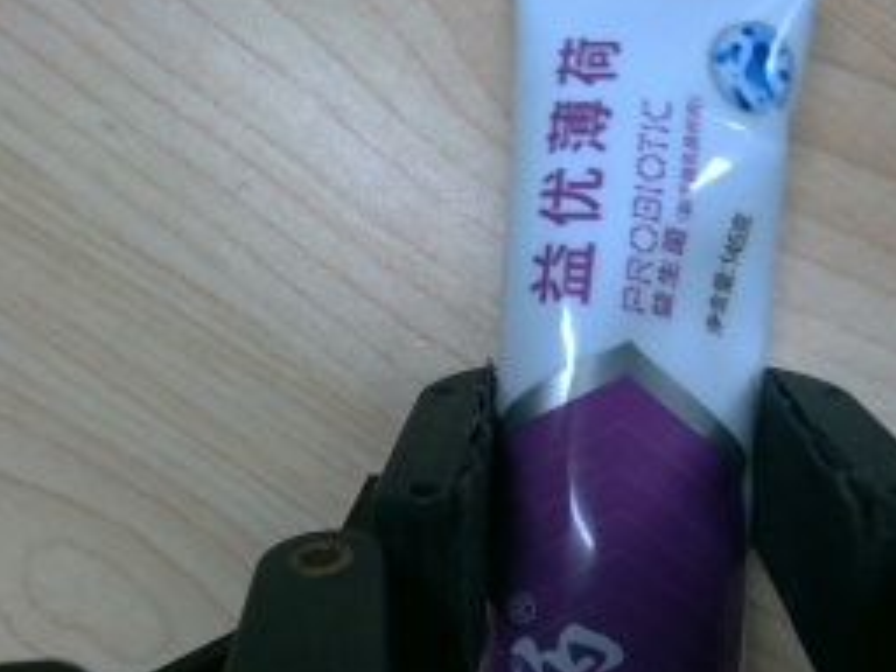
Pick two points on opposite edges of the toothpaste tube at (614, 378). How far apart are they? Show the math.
Physical size ≈ 3.0 cm
Edge pixels: (498, 373), (756, 385)
Apparent size = √((756 - 498)² + (385 - 373)²) = 258 px
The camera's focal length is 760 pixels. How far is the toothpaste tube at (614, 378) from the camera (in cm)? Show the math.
Distance from the camera = focal length × physical size / apparent size = 760 × 3.0 / 258 = 8.8 cm
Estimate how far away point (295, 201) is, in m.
0.118
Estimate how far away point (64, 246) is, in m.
0.118
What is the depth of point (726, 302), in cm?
8.6
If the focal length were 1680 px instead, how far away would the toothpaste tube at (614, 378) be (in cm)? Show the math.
Distance from the camera = focal length × physical size / apparent size = 1680 × 3.0 / 258 = 19.5 cm
